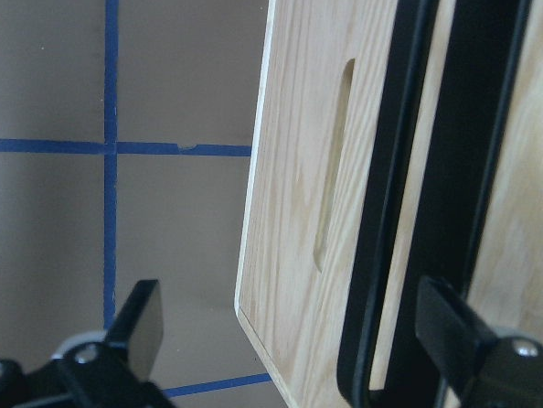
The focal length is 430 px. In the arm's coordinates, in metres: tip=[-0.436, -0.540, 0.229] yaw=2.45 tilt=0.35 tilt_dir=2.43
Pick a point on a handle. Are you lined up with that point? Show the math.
Handle: pixel (493, 1)
Spot straight below the gripper: (186, 180)
Offset right in the picture ≈ 0.059 m
Offset up in the picture ≈ 0.098 m
Picture right, in the arm's axes = (cos(yaw), sin(yaw)) = (cos(2.45), sin(2.45)) = (-0.770, 0.638)
Picture up, in the arm's axes = (-sin(yaw), cos(yaw)) = (-0.638, -0.770)
Move = offset right × picture right + offset up × picture up = 0.059 × (-0.770, 0.638) + 0.098 × (-0.638, -0.770) = (-0.108, -0.038) m
Goal = tip + move = (-0.436, -0.540) + (-0.108, -0.038) = (-0.544, -0.578) m
Distance to move = √((-0.108)² + (-0.038)²) = 0.114 m
Lined up (within 0.02 m)? 0.114 ≥ 0.02, so no
